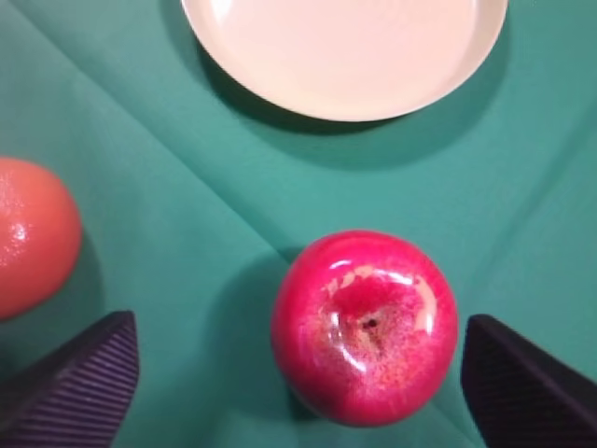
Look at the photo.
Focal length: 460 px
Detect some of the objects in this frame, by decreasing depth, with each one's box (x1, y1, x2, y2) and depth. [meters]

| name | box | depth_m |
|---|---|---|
| pink plate | [182, 0, 507, 121] | 0.262 |
| red tomato | [0, 158, 82, 319] | 0.193 |
| red apple | [271, 231, 458, 427] | 0.171 |

